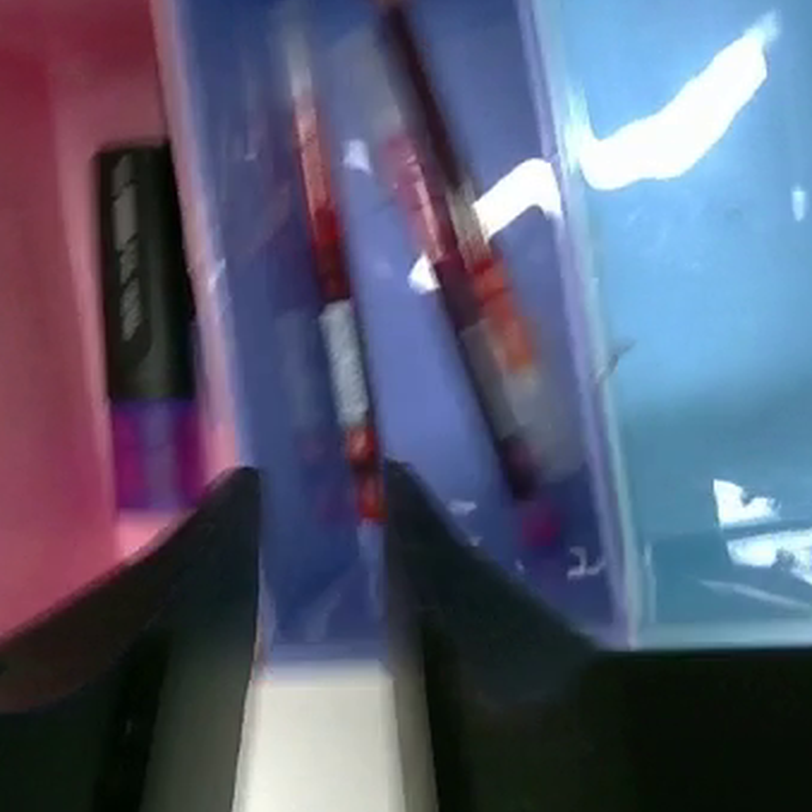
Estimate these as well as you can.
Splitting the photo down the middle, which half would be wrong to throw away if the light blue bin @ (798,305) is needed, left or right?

Right.

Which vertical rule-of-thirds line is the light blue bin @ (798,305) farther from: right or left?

Left.

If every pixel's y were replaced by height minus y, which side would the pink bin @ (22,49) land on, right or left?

Left.

